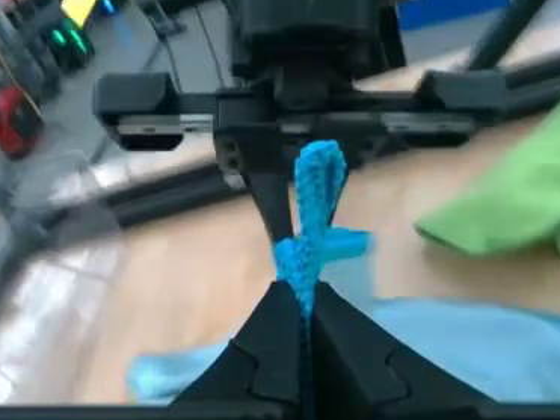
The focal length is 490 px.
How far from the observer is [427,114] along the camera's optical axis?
0.221m

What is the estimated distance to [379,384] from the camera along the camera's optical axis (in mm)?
63

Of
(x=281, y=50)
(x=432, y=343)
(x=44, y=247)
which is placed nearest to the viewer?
(x=281, y=50)

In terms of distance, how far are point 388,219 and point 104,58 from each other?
4442 mm

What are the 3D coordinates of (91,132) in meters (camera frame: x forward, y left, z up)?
(3.103, 1.222, 0.502)

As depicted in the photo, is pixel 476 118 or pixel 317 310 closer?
pixel 317 310

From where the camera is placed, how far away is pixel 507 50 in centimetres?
42.8

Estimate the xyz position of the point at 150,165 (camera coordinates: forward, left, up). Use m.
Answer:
(0.633, 0.171, 0.058)

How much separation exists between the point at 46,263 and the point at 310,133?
45.4 cm

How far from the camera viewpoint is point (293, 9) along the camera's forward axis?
0.565 ft

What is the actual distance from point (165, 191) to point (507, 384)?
410mm

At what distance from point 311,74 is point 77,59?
4671 millimetres

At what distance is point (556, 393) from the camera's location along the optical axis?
0.266 m

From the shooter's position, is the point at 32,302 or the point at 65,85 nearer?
the point at 32,302

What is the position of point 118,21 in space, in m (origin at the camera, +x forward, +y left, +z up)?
(5.009, 1.680, 1.948)

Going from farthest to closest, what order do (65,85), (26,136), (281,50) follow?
(65,85) → (26,136) → (281,50)

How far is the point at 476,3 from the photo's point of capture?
2.686 meters

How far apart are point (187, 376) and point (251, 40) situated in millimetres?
228

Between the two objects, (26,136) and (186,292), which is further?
(26,136)

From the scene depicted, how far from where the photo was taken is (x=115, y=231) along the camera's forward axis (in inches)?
21.27

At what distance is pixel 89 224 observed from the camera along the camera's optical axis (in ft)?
1.842

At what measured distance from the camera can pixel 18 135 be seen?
320.9 centimetres

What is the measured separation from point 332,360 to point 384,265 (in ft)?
1.058
